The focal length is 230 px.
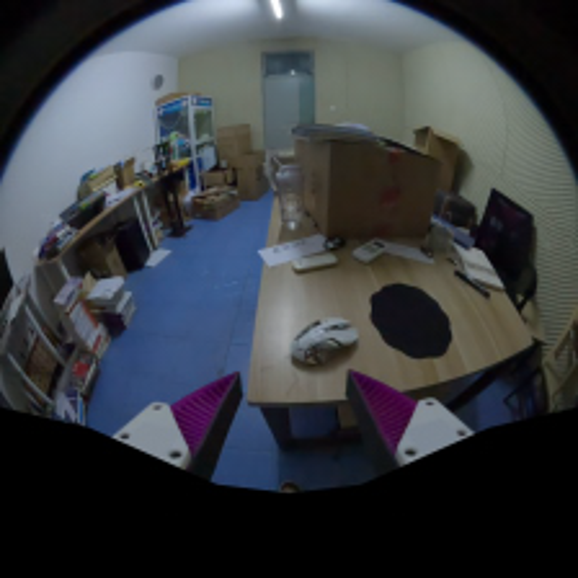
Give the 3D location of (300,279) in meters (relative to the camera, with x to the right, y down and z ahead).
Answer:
(0.027, -0.021, 0.546)

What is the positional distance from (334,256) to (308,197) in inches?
13.77

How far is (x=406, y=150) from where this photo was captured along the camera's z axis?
516 mm

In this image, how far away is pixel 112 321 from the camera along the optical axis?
1253 mm

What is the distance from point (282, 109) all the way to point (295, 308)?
3668 millimetres

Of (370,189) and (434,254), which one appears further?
(434,254)

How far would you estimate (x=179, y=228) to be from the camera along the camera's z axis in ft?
7.767

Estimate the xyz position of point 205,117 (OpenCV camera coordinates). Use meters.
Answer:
(-1.332, -2.701, 2.586)

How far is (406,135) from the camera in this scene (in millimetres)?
2724

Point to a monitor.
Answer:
(509, 238)

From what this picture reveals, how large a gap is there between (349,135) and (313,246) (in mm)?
353

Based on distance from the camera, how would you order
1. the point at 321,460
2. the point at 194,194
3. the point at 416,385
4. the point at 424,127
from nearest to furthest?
1. the point at 416,385
2. the point at 321,460
3. the point at 424,127
4. the point at 194,194

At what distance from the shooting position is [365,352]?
15.19 inches

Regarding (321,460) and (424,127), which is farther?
(424,127)

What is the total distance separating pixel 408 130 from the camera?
102.18 inches

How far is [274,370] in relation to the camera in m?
0.366

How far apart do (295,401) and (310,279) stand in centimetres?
30.1

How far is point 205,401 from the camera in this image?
0.358 ft

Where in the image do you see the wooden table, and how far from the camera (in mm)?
(388, 370), 352 mm

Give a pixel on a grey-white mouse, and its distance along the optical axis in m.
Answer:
[323,339], 0.365 m

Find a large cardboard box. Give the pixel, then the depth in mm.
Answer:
(367, 181), 573 mm
